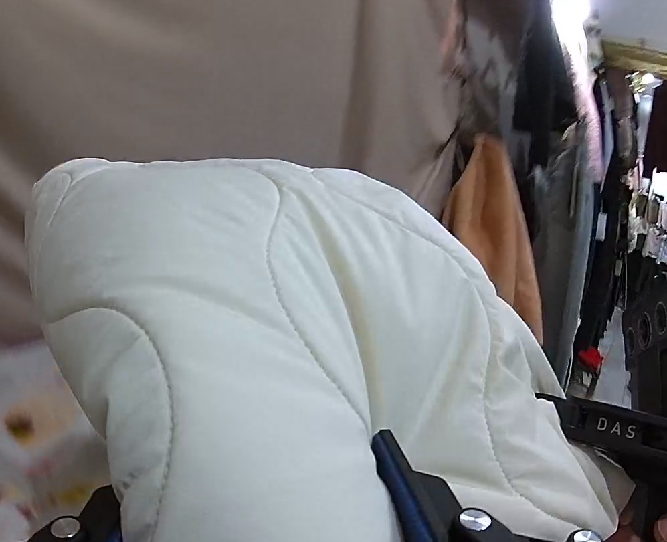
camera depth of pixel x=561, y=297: 34.0 in
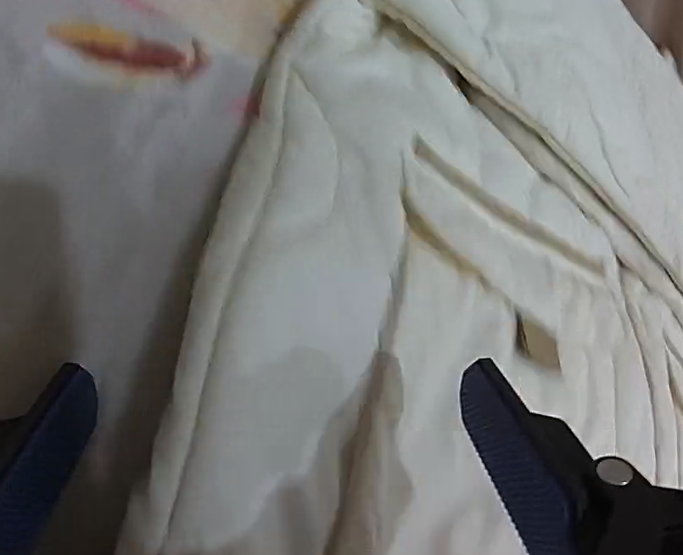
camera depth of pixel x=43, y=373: 4.0 in
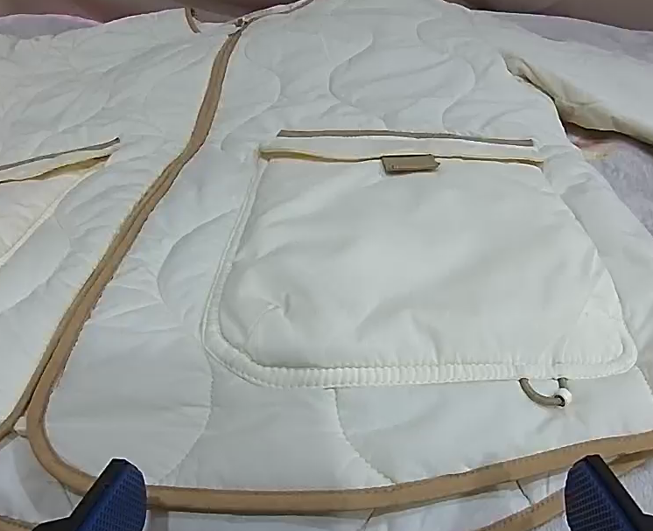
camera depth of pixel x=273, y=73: 15.4 in
